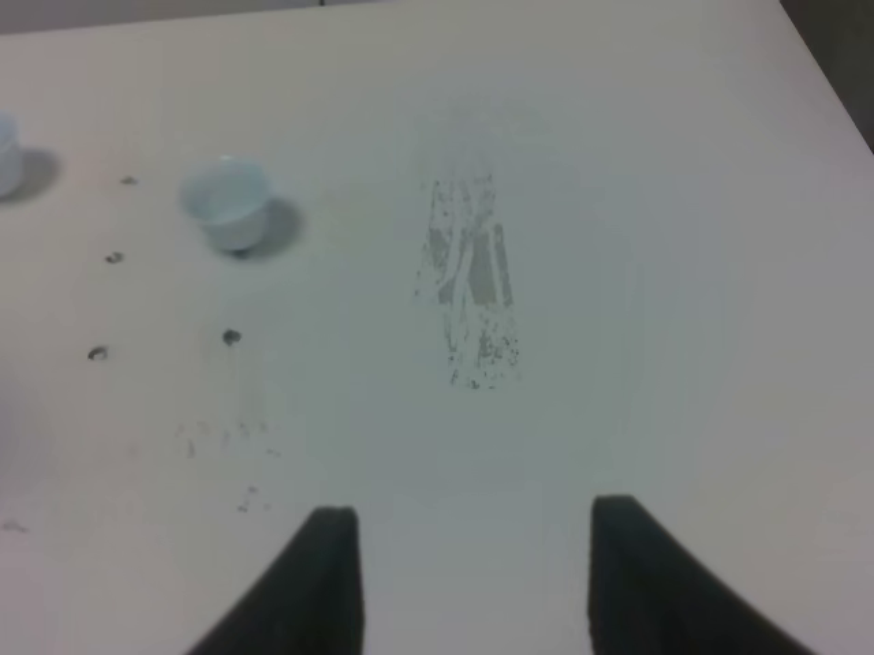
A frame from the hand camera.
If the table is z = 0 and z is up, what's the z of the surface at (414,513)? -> 0 mm
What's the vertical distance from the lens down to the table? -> 368 mm
